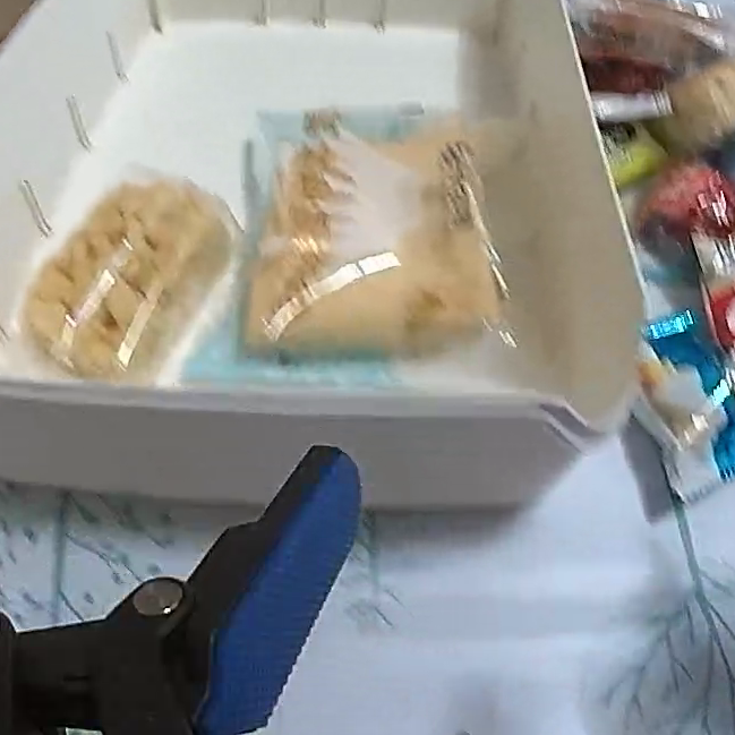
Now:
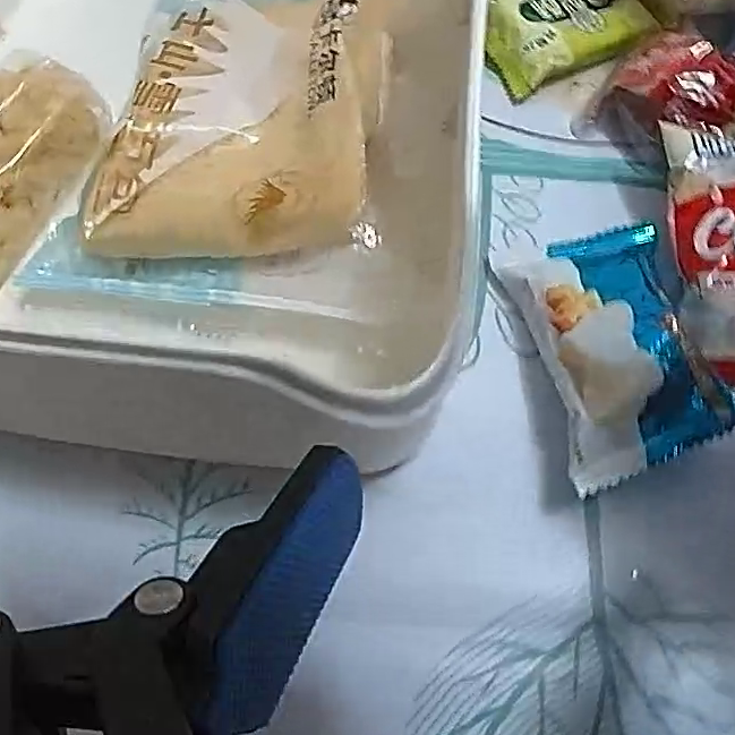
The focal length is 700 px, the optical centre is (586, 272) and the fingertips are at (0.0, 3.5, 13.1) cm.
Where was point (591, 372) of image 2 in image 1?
[678, 415]
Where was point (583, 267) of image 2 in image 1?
[655, 344]
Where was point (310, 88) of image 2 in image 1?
[446, 218]
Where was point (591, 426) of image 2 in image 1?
[684, 453]
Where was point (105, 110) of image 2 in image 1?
[236, 225]
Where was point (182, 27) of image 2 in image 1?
[310, 159]
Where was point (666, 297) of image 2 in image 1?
[717, 362]
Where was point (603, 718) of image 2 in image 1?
[714, 661]
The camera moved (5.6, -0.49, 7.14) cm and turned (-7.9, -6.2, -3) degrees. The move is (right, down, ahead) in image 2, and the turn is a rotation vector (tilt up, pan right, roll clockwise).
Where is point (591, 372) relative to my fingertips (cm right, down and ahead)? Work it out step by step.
Match in image 1: (678, 415)
Lens distortion: small
Without the rotation = (678, 415) rotated by (7.9, 6.2, 3) degrees = (749, 325)
Disparity in x = 749 - 591 = 158 px
Pixels from centre = 749 - 586 = 163 px
Depth = (focal length × move right - pixels from centre × move ahead) / disparity = (700 × 5.6 - 163 × 7.14) / 158 = (3920 - 1163.82) / 158 = 2756.18 / 158 = 17.4 cm
Right of the camera = (x - centre x) × depth / focal length = (591 - 586) × 17.4 / 700 = 0.1 cm
Down from the camera = (y - centre y) × depth / focal length = (372 - 272) × 17.4 / 700 = 2.5 cm
From the fingertips = (right, down, depth) - fingertips = (0.1, 2.5, 17.4) - (0.0, 3.5, 13.1) = (0.1, -1.0, 4.3) cm
Between the fingers? no
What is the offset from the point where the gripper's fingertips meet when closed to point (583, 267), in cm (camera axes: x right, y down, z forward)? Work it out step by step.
Match in image 1: (655, 344)
Lens distortion: small
Without the rotation = (655, 344) rotated by (7.9, 6.2, 3) degrees = (731, 253)
Disparity in x = 731 - 583 = 148 px
Pixels from centre = 731 - 586 = 145 px
Depth = (focal length × move right - pixels from centre × move ahead) / disparity = (700 × 5.6 - 145 × 7.14) / 148 = (3920 - 1035.3) / 148 = 2884.7 / 148 = 19.5 cm
Right of the camera = (x - centre x) × depth / focal length = (583 - 586) × 19.5 / 700 = -0.1 cm
Down from the camera = (y - centre y) × depth / focal length = (267 - 272) × 19.5 / 700 = -0.1 cm
From the fingertips = (right, down, depth) - fingertips = (-0.1, -0.1, 19.5) - (0.0, 3.5, 13.1) = (-0.1, -3.6, 6.4) cm
Between the fingers? no
